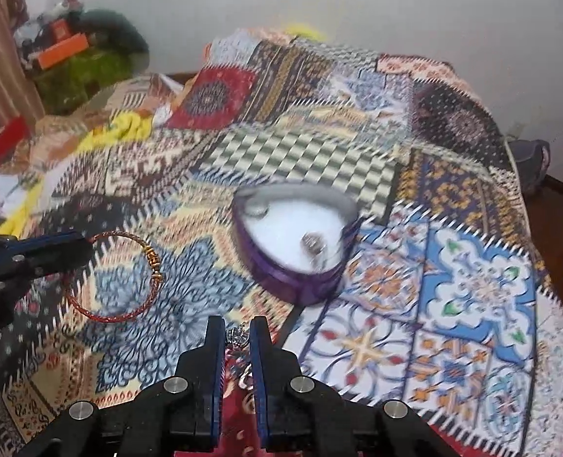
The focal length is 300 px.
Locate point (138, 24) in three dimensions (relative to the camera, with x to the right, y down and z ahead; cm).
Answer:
(-75.7, -122.1, 132.1)

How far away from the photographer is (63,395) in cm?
14.3

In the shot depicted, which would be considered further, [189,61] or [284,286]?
[189,61]

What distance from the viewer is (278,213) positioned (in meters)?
0.24

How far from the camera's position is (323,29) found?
1.23m

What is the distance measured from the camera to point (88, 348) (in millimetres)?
178

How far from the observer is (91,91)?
1106 millimetres

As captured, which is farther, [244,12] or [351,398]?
[244,12]

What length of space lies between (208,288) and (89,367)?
10.7 centimetres

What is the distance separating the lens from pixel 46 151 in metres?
0.71

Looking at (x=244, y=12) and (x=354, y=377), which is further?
(x=244, y=12)

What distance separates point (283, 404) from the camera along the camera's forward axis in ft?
0.23

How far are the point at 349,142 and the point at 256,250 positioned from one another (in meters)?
0.22

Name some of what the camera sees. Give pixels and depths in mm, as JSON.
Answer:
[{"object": "bed", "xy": [462, 271], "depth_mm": 235}, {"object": "purple heart-shaped tin", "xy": [291, 247], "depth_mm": 214}]

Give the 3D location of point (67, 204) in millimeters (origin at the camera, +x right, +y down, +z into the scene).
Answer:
(-248, -34, 290)

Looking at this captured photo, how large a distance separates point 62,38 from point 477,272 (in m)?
1.79

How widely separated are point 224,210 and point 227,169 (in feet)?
0.23

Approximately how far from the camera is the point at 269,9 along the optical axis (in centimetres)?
120.0
